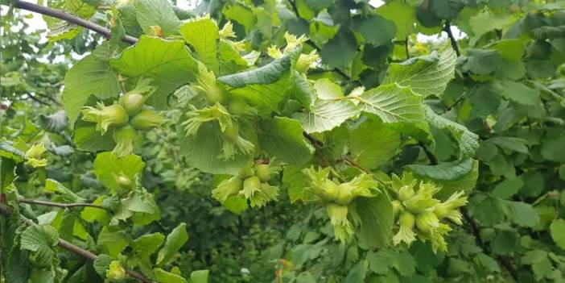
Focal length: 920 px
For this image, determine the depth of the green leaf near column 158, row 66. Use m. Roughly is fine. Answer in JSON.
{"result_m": 0.98}
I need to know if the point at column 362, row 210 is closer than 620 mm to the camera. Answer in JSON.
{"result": false}
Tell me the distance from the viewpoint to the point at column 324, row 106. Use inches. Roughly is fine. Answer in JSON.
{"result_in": 40}
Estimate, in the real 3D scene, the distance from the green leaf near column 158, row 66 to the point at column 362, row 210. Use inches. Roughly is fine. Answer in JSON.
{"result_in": 11}
